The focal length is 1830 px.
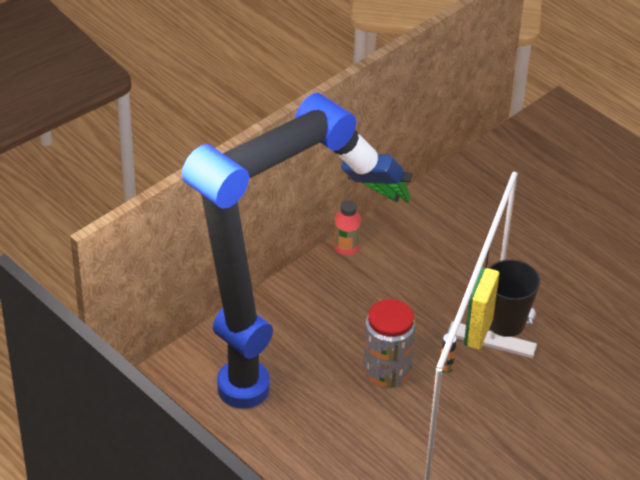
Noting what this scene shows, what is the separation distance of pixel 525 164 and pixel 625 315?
431 millimetres

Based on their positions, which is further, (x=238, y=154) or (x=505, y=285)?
(x=505, y=285)

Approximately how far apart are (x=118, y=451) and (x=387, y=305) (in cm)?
58.5

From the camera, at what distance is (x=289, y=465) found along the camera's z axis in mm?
3110

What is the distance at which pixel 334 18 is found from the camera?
493.5cm

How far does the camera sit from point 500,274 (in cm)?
300.8

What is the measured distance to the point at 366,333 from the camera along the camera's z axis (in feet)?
10.419

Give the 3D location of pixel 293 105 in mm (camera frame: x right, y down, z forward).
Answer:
(-49, -251, 3416)

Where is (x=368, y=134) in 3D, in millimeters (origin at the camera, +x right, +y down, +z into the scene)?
(97, -210, 3642)

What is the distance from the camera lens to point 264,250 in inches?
141.78

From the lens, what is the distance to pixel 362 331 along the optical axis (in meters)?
3.328

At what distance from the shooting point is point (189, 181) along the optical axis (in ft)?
9.173

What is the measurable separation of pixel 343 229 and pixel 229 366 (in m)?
0.402

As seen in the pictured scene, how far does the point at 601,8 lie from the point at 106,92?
5.293 feet

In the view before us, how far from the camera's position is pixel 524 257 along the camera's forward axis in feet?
11.383

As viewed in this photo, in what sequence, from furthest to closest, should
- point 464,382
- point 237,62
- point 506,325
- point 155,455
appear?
point 237,62 > point 464,382 > point 506,325 > point 155,455

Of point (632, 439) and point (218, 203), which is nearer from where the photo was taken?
point (218, 203)
